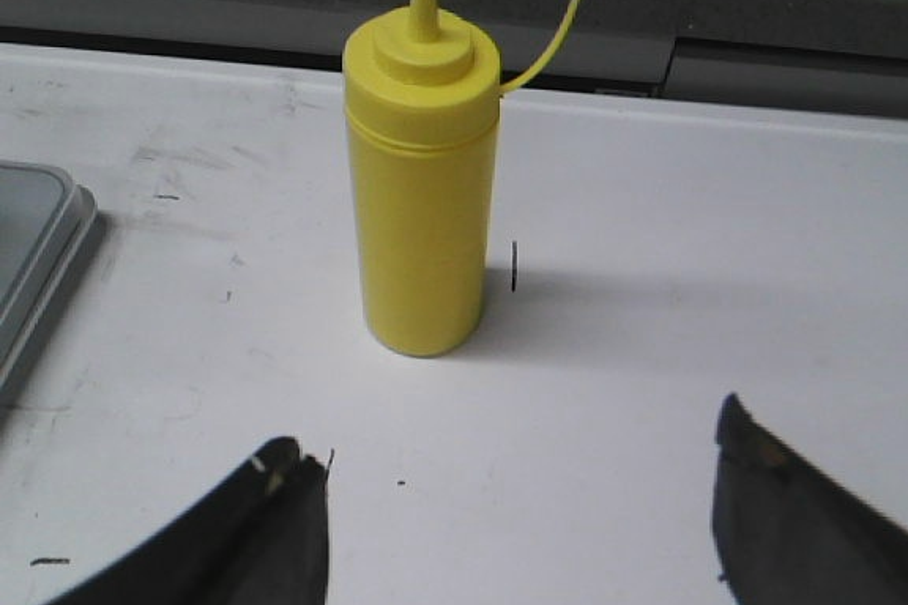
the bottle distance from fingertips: 194 mm
